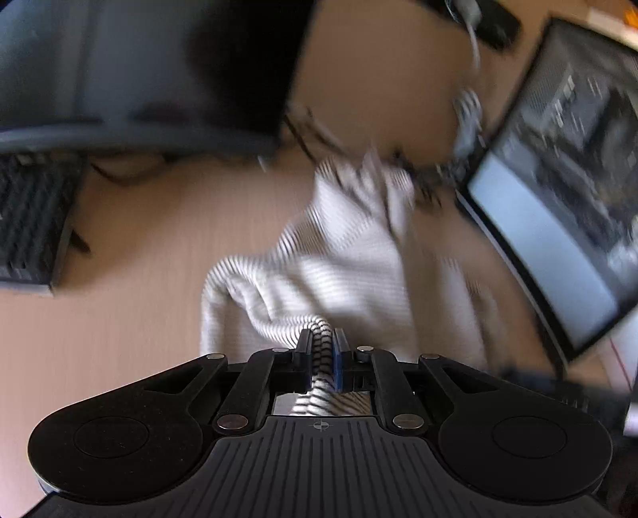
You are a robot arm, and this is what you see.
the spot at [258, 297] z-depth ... 8.6 in
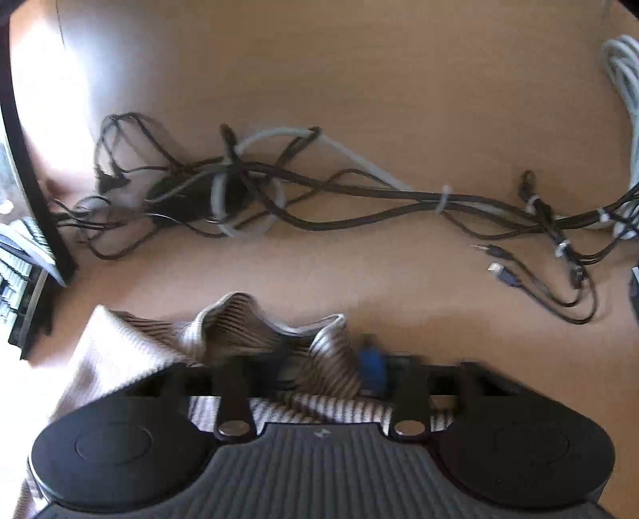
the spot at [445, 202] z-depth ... 8.5 in
